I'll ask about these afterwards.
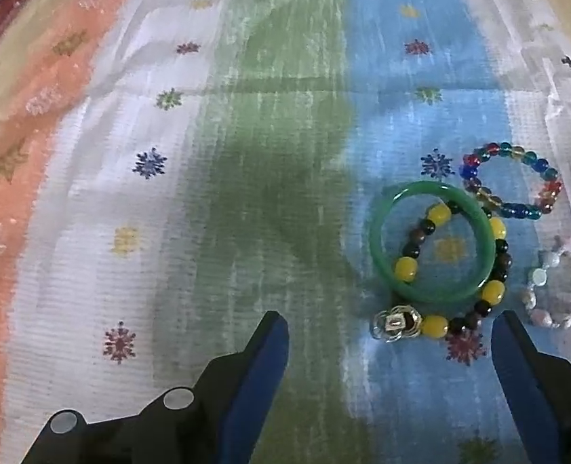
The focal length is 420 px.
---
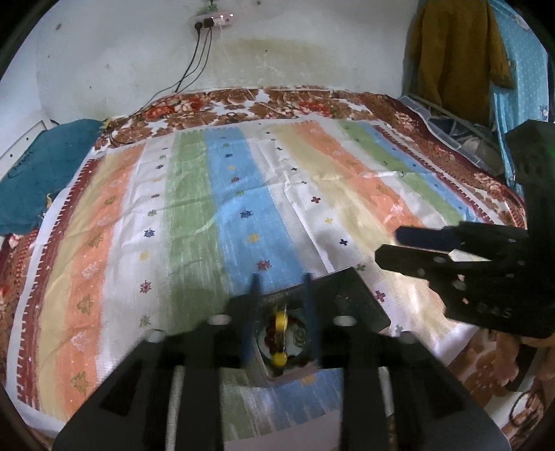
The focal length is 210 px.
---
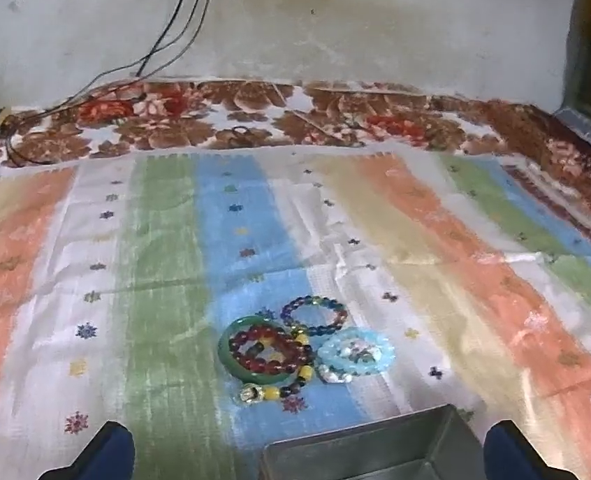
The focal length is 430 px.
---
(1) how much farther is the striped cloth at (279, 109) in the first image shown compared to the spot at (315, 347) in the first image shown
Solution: 7.4 cm
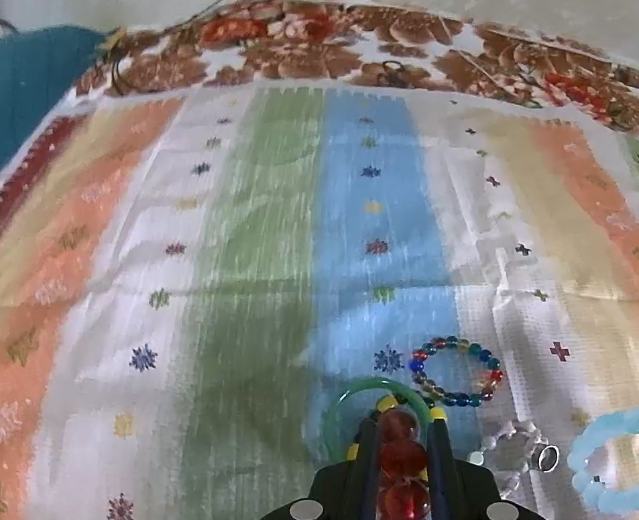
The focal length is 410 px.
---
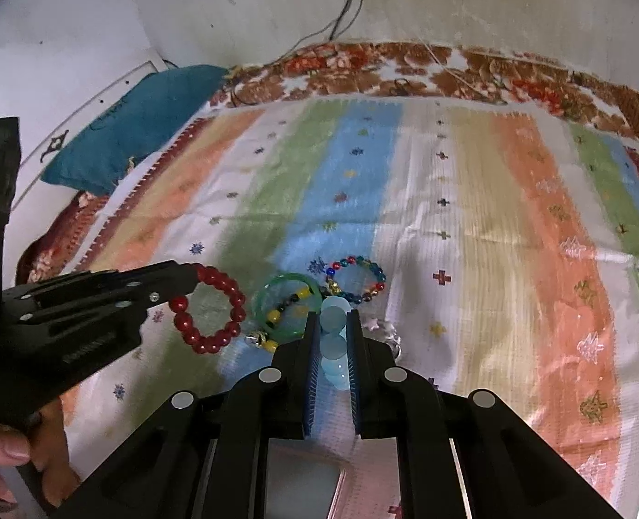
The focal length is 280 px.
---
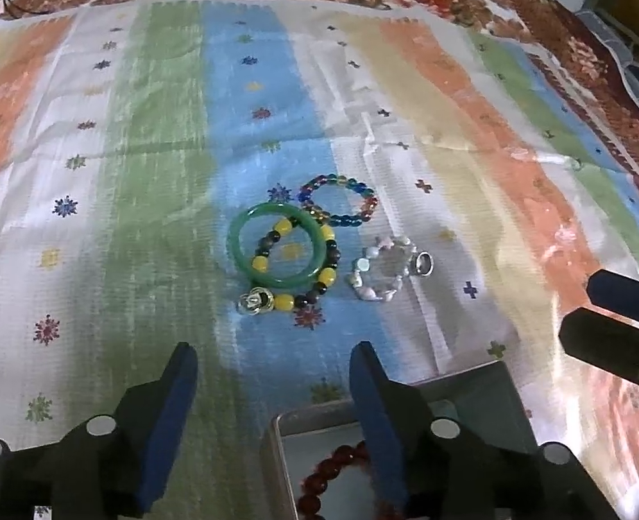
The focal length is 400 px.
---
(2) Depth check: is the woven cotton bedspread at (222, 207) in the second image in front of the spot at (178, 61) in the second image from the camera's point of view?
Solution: yes
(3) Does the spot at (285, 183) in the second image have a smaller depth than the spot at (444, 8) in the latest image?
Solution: yes
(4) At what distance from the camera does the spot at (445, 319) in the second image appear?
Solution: 24.7 cm
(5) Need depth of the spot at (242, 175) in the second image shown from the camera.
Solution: 47.5 cm
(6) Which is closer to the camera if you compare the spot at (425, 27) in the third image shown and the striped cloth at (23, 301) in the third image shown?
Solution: the striped cloth at (23, 301) in the third image shown
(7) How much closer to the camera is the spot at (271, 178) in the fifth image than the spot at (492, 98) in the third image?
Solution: 76.2 cm
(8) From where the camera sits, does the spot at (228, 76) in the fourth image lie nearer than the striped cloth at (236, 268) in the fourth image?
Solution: no
